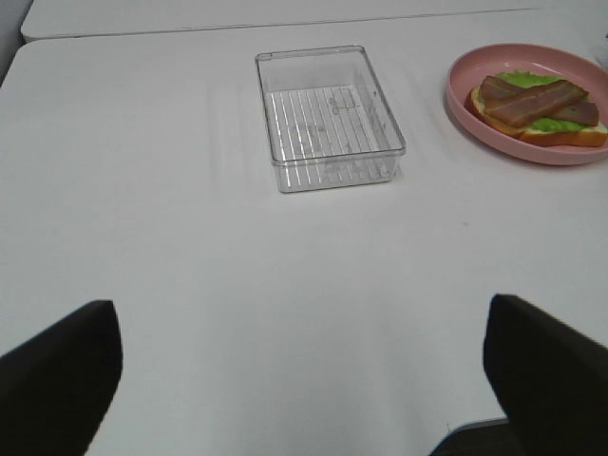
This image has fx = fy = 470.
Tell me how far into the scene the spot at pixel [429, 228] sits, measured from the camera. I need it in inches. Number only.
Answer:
17.9
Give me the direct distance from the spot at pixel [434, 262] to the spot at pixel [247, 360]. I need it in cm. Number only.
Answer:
18.7
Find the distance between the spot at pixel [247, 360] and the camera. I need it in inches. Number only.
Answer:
14.4
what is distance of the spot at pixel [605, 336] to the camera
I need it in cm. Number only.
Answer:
38.2
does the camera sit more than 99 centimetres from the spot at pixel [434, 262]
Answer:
No
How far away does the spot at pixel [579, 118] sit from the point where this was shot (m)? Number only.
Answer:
0.509
